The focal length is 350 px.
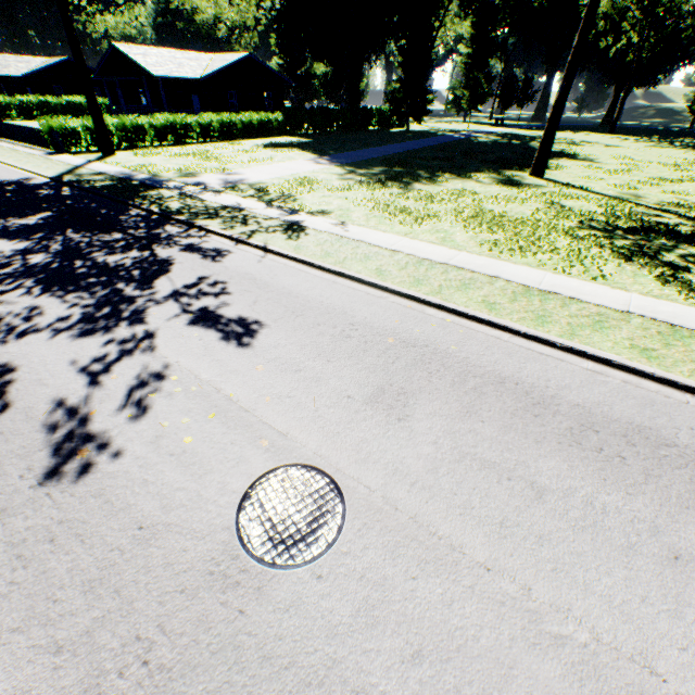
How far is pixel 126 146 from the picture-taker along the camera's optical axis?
2575 cm

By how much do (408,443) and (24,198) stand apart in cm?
1769

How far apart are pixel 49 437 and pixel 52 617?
89.2 inches

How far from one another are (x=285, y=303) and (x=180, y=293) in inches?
91.6

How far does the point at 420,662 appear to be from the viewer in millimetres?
2725

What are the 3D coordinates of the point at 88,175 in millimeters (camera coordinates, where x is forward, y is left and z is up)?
(16859, 12566, 8351)

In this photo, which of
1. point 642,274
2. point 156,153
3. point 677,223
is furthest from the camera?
point 156,153

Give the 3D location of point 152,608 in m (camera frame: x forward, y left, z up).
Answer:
(2.97, 1.66, -2.23)

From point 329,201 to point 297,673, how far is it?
14527 mm

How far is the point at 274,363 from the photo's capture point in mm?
5695

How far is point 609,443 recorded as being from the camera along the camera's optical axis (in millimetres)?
4539

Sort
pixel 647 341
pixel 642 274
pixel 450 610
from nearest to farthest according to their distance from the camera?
pixel 450 610 → pixel 647 341 → pixel 642 274

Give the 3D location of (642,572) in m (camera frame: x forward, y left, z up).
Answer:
(3.29, -2.79, -2.13)

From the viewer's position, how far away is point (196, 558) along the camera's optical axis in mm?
3289

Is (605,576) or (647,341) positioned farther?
(647,341)

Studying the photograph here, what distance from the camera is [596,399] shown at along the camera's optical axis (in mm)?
5223

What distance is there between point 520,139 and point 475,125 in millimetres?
23178

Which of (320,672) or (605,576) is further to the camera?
(605,576)

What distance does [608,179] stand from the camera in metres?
20.2

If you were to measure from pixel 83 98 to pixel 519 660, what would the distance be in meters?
68.1

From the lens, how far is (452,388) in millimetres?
5320

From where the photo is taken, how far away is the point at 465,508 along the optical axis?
12.3 feet

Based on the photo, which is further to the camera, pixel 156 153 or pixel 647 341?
pixel 156 153
